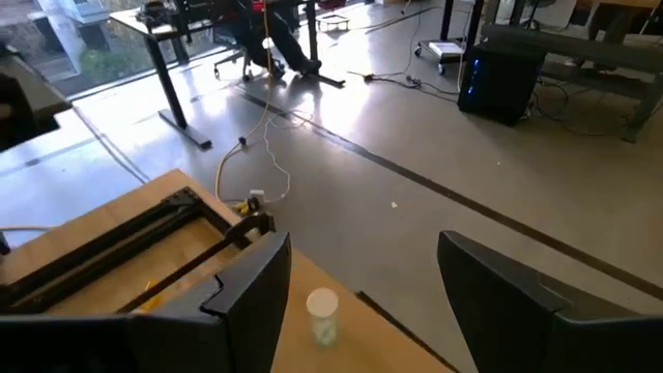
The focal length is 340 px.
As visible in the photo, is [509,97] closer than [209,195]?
No

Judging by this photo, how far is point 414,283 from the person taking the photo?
1.496 m

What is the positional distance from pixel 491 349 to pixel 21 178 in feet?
9.649

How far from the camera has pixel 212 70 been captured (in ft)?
11.175

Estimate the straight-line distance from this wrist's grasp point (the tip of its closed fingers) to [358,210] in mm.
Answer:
1749

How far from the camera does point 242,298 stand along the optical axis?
0.214 ft

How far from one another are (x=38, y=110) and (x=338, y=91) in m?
2.443

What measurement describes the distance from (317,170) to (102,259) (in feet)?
5.299

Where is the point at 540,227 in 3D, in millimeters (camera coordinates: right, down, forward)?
(1045, 207, 1737)

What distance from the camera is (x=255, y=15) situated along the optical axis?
2240mm

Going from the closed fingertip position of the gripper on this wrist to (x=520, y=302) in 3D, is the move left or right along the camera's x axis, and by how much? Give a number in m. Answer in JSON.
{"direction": "right", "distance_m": 0.026}

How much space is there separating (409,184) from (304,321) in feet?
5.723

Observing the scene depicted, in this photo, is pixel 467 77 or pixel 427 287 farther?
pixel 467 77

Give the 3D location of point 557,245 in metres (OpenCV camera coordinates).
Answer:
(1.078, 0.283, 1.647)

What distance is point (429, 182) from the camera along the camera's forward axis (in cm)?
202.1

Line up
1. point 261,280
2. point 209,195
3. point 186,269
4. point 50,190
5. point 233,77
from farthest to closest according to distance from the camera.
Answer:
point 233,77 > point 50,190 > point 209,195 > point 186,269 > point 261,280

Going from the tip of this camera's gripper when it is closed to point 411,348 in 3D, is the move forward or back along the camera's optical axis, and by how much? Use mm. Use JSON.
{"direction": "forward", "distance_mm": 207}

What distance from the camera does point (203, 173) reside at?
2147 mm

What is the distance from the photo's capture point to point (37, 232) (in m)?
1.792

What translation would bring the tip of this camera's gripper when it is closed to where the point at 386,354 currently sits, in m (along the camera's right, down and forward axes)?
(0.035, 0.137, 0.203)

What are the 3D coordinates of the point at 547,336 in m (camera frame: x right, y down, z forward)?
(0.038, 0.027, 0.060)

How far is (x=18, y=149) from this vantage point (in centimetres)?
241.1

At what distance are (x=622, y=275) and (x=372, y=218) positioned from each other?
116.6cm

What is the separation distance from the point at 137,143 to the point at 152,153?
0.693ft

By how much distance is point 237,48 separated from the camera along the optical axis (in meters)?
3.139

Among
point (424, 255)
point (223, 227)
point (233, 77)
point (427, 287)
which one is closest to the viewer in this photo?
point (223, 227)

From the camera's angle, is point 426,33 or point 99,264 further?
point 426,33
